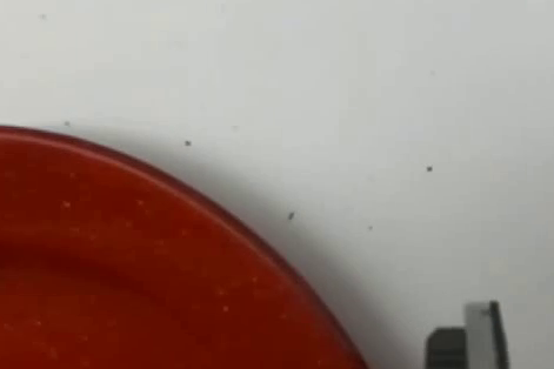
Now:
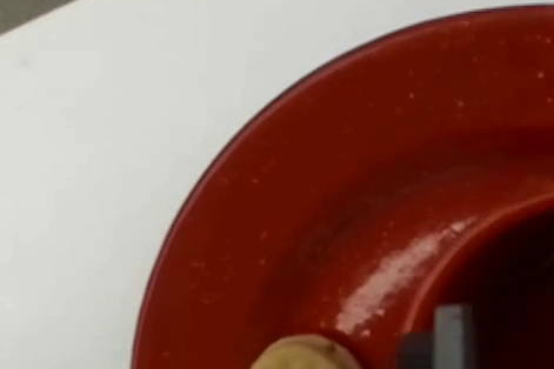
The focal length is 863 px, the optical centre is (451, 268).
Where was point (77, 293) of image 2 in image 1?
out of view
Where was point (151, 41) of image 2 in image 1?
out of view
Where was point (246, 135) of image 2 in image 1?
out of view
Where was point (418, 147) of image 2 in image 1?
out of view
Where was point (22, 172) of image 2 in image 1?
out of view
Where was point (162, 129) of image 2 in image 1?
out of view
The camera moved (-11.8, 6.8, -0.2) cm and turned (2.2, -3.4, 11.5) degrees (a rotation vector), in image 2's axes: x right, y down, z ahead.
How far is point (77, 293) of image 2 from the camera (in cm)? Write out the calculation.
In image 1: out of view, so can't triangulate
Depth by eye ≈ 31.4 cm
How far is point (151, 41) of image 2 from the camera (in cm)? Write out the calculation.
In image 1: out of view, so can't triangulate
Depth by eye ≈ 29.5 cm
